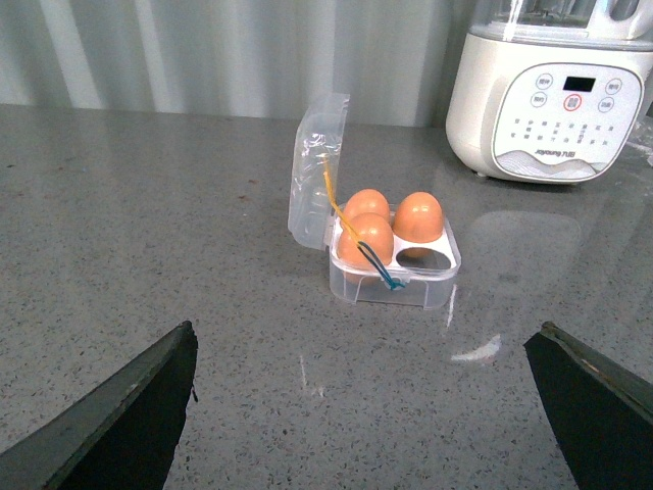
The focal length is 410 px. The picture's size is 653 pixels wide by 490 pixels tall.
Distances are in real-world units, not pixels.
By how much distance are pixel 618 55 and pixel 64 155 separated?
2.220ft

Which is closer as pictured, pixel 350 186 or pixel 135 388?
pixel 135 388

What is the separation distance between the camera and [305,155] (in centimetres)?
25.8

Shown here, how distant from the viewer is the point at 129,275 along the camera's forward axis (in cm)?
33.1

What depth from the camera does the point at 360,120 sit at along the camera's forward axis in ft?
2.455

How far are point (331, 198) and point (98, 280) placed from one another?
7.94 inches

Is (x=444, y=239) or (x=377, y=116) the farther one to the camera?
(x=377, y=116)

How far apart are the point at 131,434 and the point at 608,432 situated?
0.089 metres

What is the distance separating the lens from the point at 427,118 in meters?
0.740

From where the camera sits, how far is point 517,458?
0.214 meters

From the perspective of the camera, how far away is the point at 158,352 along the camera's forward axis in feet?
0.278

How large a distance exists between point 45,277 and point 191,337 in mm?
297

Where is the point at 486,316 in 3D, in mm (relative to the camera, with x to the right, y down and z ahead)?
(122, 50, 310)

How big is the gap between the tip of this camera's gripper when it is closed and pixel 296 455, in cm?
14.0

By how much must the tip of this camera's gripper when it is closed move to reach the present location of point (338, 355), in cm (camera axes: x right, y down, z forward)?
(-0.1, 4.8, 16.7)

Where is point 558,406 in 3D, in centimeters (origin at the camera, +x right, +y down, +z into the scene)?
(5.2, 3.5, 9.0)

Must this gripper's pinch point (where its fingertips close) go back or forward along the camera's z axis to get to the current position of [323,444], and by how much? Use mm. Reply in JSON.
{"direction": "forward", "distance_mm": 114}

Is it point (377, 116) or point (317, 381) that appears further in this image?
point (377, 116)

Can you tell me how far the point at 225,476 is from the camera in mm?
200

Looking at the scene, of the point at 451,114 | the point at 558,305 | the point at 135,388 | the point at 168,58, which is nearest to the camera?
the point at 135,388

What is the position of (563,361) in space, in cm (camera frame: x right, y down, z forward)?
(5.2, 2.4, 8.8)

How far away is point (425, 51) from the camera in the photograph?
2.238 feet

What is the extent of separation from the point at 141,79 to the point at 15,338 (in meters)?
0.594

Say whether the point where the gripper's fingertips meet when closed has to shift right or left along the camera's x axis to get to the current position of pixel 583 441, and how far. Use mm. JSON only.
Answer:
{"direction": "right", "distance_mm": 44}

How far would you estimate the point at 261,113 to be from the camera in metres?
0.748

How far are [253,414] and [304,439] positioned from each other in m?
0.033

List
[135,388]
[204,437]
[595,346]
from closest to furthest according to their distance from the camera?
[135,388]
[204,437]
[595,346]
